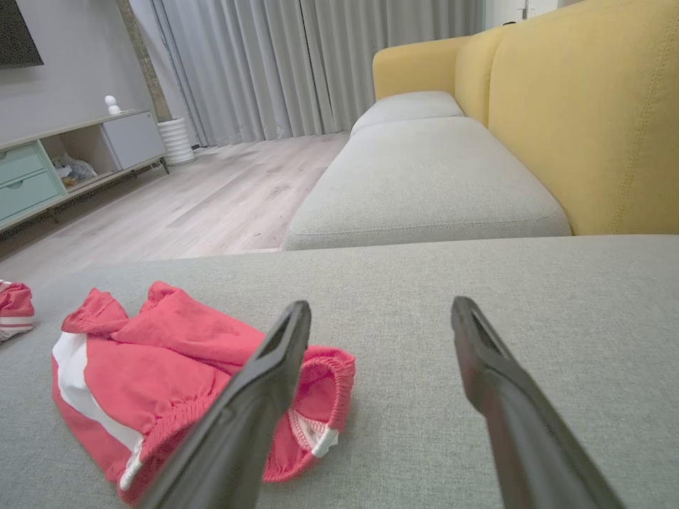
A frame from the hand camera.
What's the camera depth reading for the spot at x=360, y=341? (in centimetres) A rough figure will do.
32 centimetres

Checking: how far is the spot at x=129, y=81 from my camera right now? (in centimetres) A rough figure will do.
320 centimetres

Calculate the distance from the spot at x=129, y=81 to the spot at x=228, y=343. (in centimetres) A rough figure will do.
368 centimetres

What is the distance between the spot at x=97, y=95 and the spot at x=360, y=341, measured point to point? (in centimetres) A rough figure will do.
344 centimetres

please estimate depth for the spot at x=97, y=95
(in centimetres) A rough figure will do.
291 centimetres

